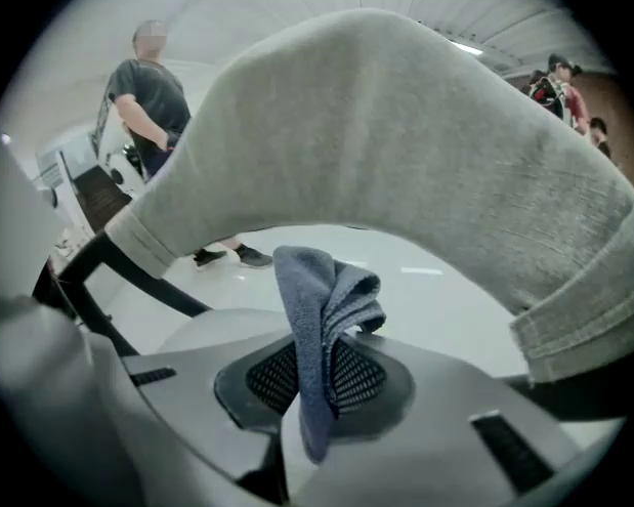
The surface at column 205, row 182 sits 7.2 inches from the camera.
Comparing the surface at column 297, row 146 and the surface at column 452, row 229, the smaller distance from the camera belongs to the surface at column 452, row 229.
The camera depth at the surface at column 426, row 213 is 4.5 inches.
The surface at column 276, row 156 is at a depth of 6.5 inches.
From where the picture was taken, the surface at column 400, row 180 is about 4.6 inches away.
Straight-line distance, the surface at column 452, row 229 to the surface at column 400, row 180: 2.3 inches.
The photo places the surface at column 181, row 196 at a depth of 6.9 inches.
